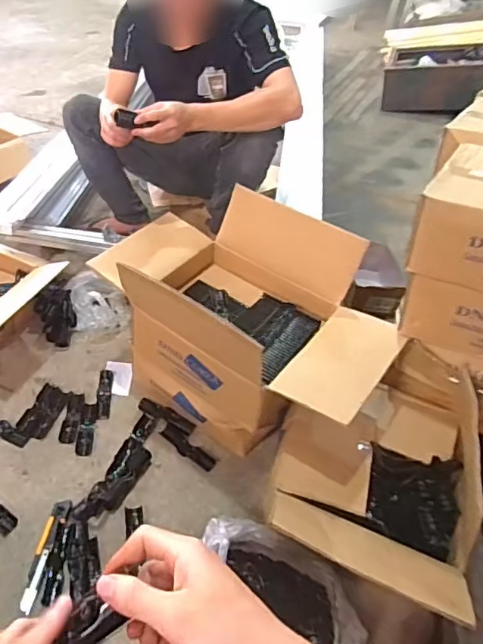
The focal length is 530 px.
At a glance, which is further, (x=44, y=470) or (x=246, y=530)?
(x=44, y=470)

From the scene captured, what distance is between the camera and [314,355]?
982mm

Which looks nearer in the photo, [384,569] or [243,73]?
[384,569]

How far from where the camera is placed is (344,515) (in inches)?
34.23

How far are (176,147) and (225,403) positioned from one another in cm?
74.2

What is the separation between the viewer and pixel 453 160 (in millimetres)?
983

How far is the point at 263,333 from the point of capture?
1021mm

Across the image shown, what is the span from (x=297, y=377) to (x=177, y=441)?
30.4cm

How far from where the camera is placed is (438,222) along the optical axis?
858 mm

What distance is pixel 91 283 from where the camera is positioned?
1.383 metres

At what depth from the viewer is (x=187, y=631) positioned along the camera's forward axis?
38.0 centimetres

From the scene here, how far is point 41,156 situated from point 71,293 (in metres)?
0.547

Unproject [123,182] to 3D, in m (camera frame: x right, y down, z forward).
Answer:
(-0.343, -0.407, 1.470)

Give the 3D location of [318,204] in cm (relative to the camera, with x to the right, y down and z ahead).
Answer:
(20.4, -33.6, 151.8)

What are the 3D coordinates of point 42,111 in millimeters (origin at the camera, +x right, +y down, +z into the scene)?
(-929, -987, 2278)

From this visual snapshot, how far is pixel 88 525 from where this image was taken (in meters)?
0.946

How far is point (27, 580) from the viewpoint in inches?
33.70

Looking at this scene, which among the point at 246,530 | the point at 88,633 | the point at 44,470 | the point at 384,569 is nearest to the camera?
the point at 88,633

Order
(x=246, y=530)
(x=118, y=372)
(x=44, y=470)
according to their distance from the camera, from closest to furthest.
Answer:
(x=246, y=530) → (x=44, y=470) → (x=118, y=372)

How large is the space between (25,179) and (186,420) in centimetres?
88.2

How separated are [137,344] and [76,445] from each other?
0.236 meters

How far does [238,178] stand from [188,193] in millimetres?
309
